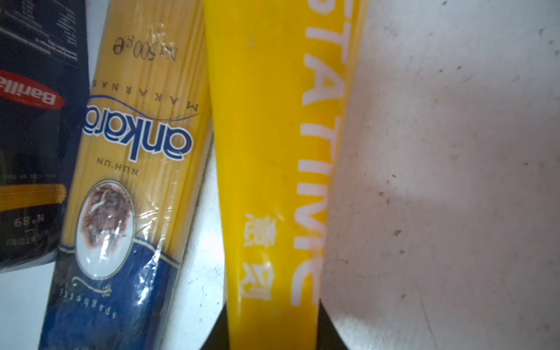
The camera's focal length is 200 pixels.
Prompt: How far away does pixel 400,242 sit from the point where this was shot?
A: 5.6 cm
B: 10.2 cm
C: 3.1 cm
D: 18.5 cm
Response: B

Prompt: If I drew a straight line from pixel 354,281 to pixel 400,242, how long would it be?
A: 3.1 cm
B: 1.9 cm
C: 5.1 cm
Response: A

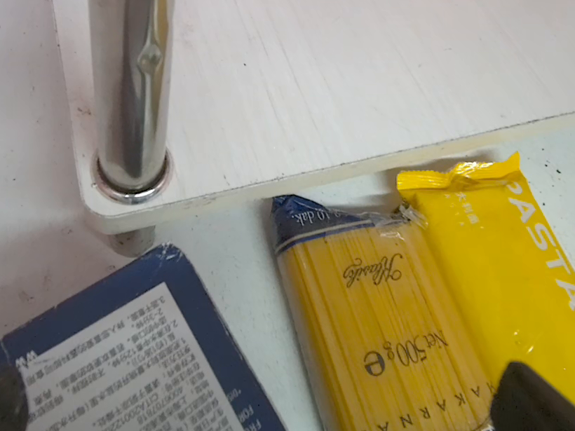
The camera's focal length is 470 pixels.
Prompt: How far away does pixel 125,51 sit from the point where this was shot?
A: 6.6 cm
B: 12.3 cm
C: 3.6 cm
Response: B

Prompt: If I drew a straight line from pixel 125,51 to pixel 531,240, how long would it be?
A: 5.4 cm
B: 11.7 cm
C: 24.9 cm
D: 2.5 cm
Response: C

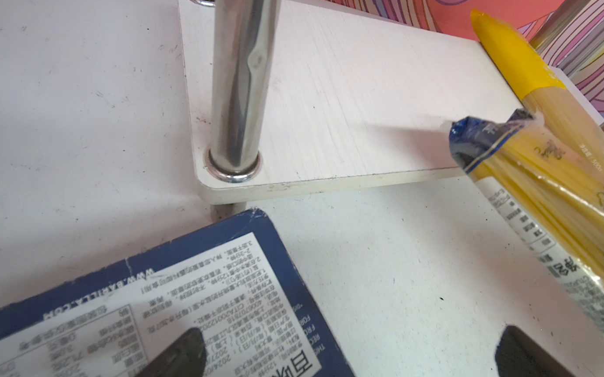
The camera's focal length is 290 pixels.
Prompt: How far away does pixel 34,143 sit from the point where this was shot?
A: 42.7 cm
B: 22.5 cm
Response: B

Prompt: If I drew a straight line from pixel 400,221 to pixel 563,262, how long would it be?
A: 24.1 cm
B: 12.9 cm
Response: B

